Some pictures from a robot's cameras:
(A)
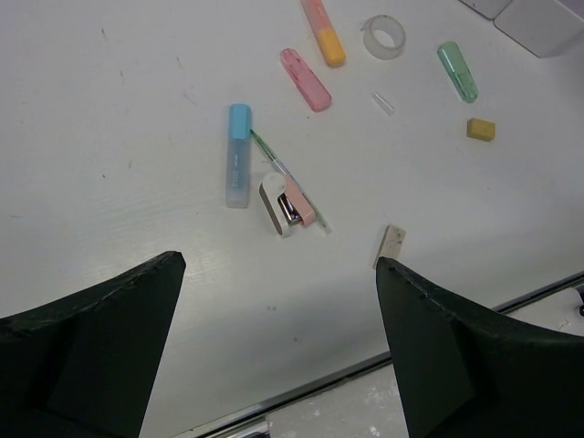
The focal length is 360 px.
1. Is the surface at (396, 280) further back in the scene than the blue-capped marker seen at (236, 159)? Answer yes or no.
No.
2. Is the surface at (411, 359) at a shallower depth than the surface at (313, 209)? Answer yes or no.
Yes.
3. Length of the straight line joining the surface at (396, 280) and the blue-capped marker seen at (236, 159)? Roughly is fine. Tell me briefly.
It's about 294 millimetres.
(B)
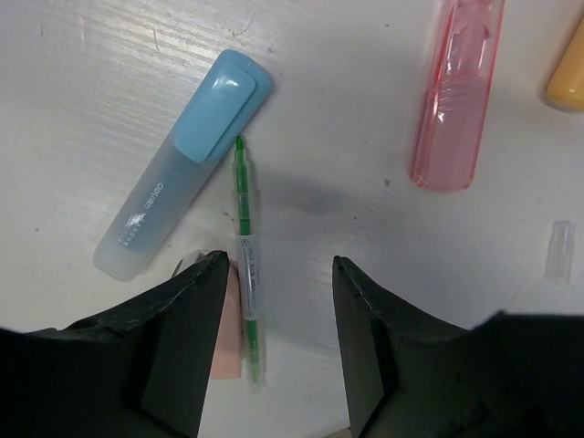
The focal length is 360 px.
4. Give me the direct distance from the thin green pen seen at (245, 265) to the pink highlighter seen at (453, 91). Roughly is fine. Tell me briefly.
Roughly 121 millimetres in a straight line.
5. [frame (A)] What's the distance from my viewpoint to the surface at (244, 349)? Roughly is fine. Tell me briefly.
360 millimetres or so.
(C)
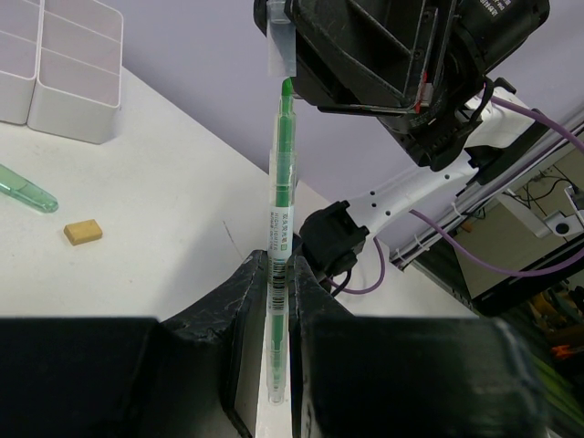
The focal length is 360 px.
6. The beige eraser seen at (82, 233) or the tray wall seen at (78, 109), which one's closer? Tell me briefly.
Going with the beige eraser.
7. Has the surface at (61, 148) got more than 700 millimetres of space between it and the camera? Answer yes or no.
No.
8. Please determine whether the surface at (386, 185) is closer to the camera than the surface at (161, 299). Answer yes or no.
No.
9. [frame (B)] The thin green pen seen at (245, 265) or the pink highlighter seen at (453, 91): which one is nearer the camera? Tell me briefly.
The pink highlighter is nearer the lens.
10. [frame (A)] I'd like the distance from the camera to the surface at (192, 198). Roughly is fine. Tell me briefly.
379 millimetres.
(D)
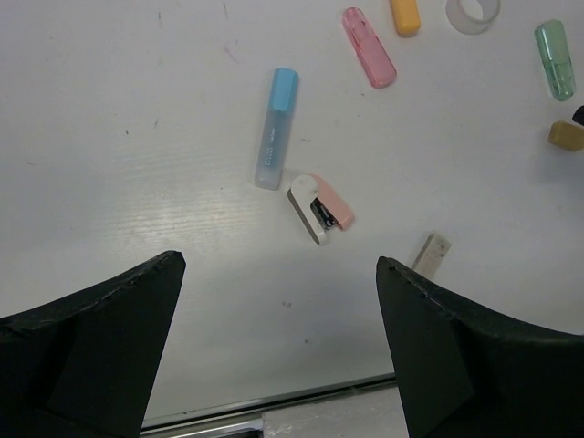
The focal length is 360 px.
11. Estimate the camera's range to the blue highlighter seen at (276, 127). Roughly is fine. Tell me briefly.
That's 338 millimetres.
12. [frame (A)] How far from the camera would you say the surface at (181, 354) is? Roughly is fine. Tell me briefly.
Roughly 348 millimetres from the viewpoint.
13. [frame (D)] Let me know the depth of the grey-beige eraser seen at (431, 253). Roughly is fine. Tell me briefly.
Maybe 351 millimetres.
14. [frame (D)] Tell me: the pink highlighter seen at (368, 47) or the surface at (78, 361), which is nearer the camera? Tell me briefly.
Going with the surface at (78, 361).
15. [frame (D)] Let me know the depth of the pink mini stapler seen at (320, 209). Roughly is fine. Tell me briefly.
Roughly 330 millimetres.
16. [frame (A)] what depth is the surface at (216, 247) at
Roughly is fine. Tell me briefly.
It's 374 millimetres away.
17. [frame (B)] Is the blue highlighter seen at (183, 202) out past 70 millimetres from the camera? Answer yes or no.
Yes.
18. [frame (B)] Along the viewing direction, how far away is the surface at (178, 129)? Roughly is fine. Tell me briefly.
About 145 millimetres from the camera.
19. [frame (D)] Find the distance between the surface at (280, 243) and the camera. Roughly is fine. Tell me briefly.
Roughly 344 millimetres.
